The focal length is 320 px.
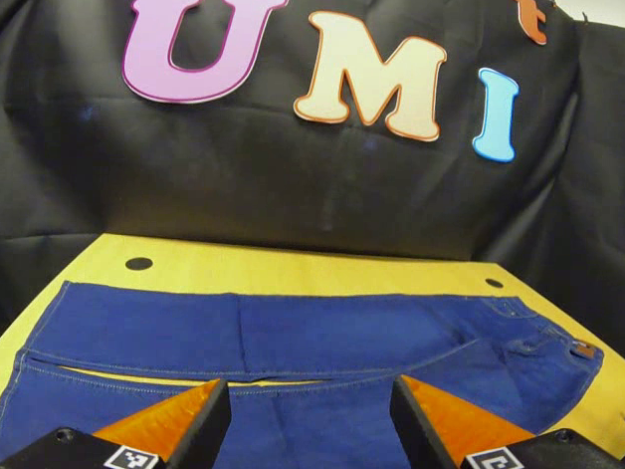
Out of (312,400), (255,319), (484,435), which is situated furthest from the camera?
(255,319)

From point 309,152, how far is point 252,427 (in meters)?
0.569

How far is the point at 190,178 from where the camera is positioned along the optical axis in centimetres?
62.7

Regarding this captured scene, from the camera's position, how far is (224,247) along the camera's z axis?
0.697 m

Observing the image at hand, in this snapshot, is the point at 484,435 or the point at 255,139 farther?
the point at 255,139

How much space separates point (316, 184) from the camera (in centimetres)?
67.9

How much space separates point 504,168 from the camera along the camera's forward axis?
72.7 cm

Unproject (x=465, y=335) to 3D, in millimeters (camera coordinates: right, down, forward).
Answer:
(240, 176, 435)

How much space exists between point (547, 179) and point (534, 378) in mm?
742

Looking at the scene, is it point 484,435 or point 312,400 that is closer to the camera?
point 484,435

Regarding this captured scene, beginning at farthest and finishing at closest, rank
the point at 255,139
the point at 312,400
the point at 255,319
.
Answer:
1. the point at 255,139
2. the point at 255,319
3. the point at 312,400

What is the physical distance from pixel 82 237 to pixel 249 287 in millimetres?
448

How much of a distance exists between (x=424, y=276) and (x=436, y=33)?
67.5 cm

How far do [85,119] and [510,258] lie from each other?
117.7cm

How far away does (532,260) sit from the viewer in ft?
2.583

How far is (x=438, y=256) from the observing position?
79.5 centimetres

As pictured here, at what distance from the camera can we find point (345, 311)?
484mm

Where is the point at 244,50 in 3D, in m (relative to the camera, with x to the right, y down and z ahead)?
(-0.136, -0.422, 0.530)

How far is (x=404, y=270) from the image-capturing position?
0.710 metres

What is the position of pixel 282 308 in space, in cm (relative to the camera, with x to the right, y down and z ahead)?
(-4.7, 12.8, 47.5)

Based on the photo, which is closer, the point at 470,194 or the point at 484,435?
the point at 484,435

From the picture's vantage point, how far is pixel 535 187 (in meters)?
0.773

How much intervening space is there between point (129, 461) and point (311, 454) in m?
0.231
